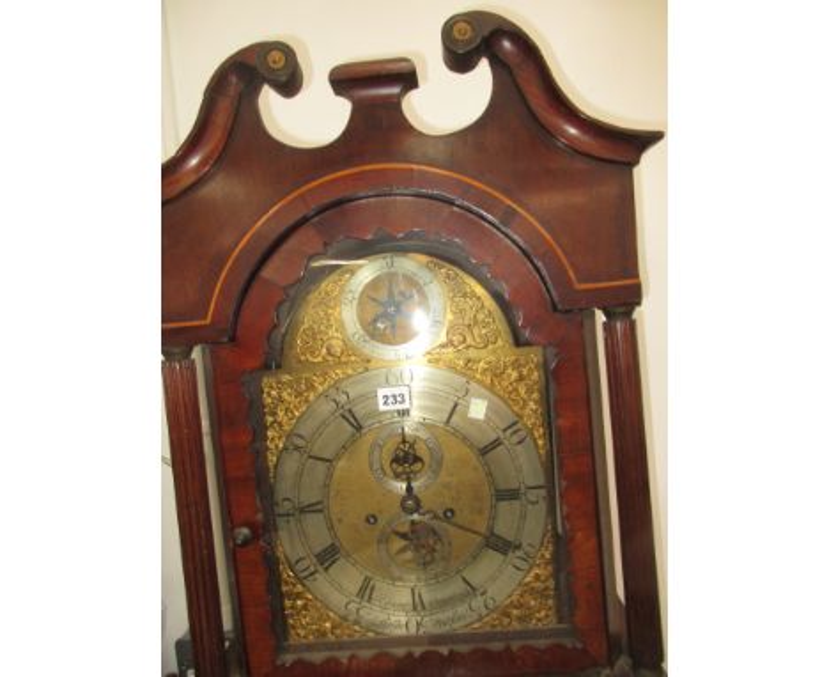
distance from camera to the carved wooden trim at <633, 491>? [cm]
67.6 centimetres
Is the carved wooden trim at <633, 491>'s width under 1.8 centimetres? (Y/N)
N
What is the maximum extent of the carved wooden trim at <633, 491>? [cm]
38.5 centimetres
